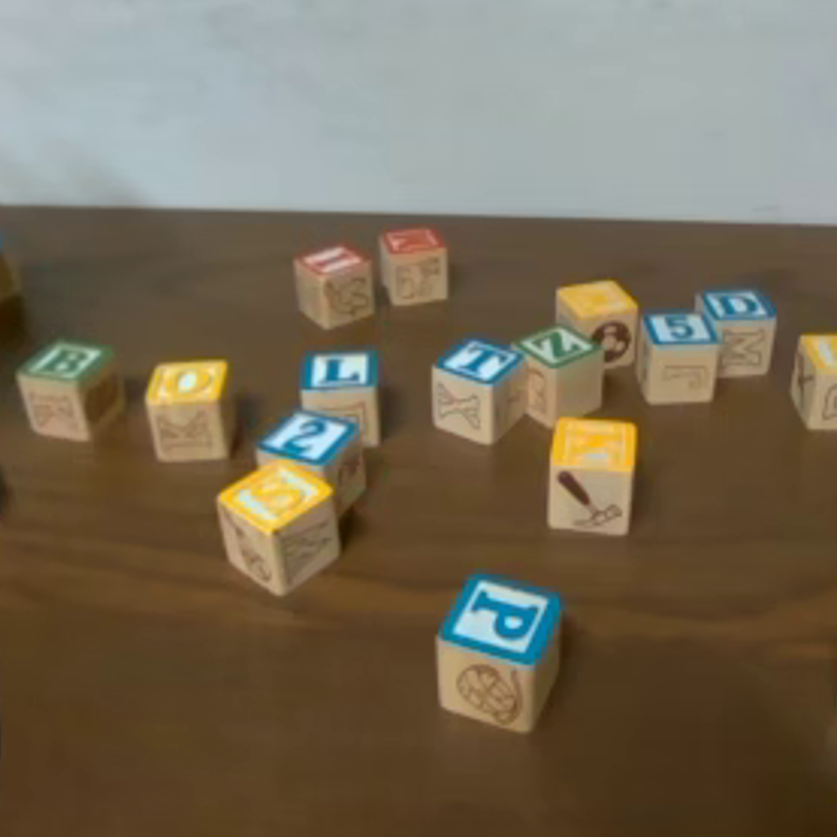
Question: To drag the baseball-face cube located at x=276, y=506 across to the block located at x=497, y=651, does it go up or down in the image?
Answer: down

Question: The block located at x=497, y=651 stays where it is. Does the baseball-face cube located at x=276, y=506 need to be moved left or right to reach it?
Answer: right

Question: Is the baseball-face cube located at x=276, y=506 narrow enough for a parallel gripper with a 0.018 metres stroke? (yes/no)
Answer: no

